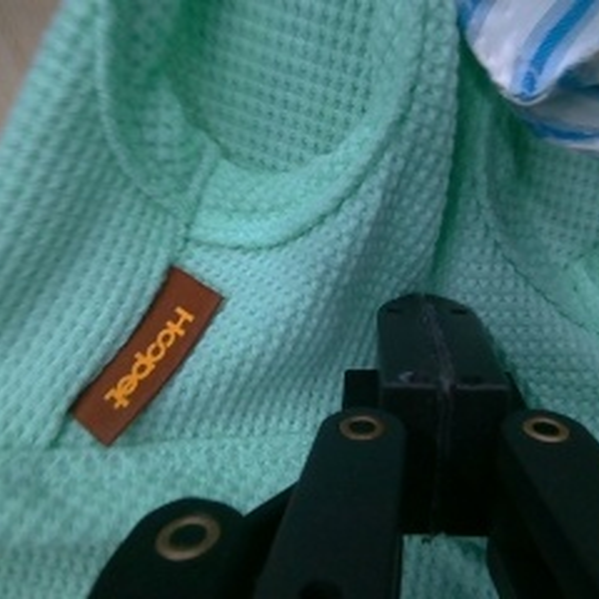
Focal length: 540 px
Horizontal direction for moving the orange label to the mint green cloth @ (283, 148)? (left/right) right
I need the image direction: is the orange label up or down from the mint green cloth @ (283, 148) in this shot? down
